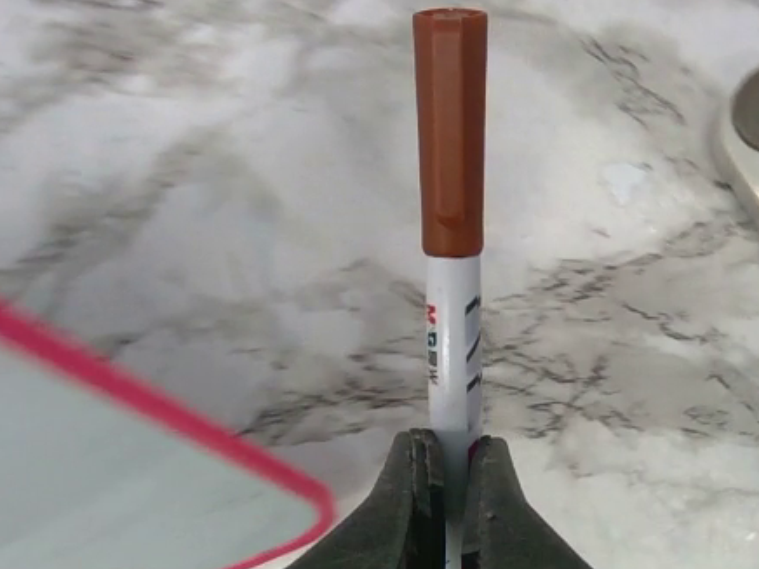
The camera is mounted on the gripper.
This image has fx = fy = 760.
> How long is the brown marker cap @ x=446, y=26 from one end to the other?
4.0 centimeters.
> How wide do my fingers need to spread to hold the brown marker cap @ x=446, y=26?
1.1 centimeters.
> What's the depth of the brown marker cap @ x=446, y=26 in this frame?
12.0 centimeters.
